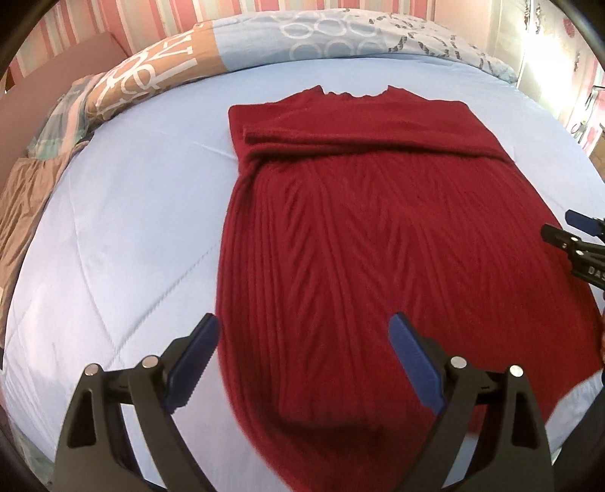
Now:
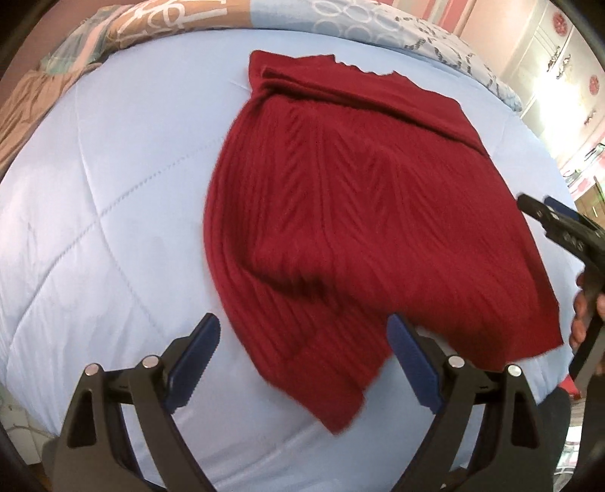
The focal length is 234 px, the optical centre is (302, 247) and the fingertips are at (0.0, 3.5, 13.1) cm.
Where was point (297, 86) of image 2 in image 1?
[287, 147]
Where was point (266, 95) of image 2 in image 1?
[254, 170]
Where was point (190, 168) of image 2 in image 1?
[192, 293]
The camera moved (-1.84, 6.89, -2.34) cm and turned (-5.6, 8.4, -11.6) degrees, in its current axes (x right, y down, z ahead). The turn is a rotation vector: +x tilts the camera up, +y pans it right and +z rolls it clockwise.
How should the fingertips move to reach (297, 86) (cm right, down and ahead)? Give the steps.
Same point in image 1: (287, 147)
Lens distortion: too large to triangulate
Estimated depth ≈ 24.5 cm
Right of the camera ≈ -0.7 cm
Down from the camera ≈ -20.4 cm
From the fingertips = (right, down, depth) − fingertips = (-0.7, -20.4, 24.5) − (0.0, 3.5, 13.1) = (-0.7, -23.9, 11.4) cm
Between the fingers? no
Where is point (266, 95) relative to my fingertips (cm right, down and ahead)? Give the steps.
Same point in image 1: (254, 170)
Lens distortion: too large to triangulate
Estimated depth ≈ 23.6 cm
Right of the camera ≈ -4.4 cm
Down from the camera ≈ -18.3 cm
From the fingertips = (right, down, depth) − fingertips = (-4.4, -18.3, 23.6) − (0.0, 3.5, 13.1) = (-4.4, -21.8, 10.5) cm
Between the fingers? no
